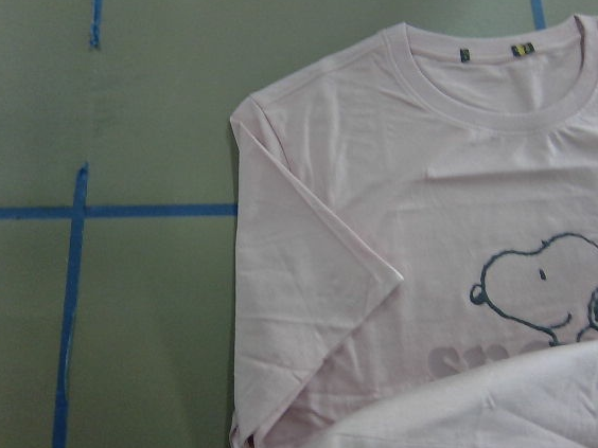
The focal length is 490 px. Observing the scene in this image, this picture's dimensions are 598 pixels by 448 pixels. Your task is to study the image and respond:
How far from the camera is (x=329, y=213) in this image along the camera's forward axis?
39.7 cm

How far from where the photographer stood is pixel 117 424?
1.171 feet

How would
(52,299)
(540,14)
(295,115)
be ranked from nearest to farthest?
(52,299) < (295,115) < (540,14)

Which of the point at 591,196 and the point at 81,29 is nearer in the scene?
the point at 591,196

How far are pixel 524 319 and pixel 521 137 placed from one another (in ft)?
0.498

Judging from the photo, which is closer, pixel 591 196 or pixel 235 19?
pixel 591 196

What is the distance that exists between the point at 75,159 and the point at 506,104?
36.6 centimetres

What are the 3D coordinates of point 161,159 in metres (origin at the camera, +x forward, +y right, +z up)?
(0.411, -0.114, 0.054)

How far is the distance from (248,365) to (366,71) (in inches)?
10.45

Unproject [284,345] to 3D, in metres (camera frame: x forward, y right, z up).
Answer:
(0.370, -0.011, -0.092)

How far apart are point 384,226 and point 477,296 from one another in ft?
0.294

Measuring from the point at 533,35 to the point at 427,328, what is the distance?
0.277 meters

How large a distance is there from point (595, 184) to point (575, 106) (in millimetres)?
71

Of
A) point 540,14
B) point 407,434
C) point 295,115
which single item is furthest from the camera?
point 540,14

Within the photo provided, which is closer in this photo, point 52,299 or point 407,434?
point 407,434

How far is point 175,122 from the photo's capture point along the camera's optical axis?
1.376ft

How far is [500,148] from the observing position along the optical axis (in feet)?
1.360

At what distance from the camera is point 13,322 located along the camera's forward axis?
375 mm

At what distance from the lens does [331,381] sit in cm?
36.5

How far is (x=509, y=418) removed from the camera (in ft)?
0.963

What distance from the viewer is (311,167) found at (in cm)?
40.8

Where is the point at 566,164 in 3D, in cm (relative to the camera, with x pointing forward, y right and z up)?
(41.1, 22.2, 4.9)

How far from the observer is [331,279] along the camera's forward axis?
38.4 centimetres
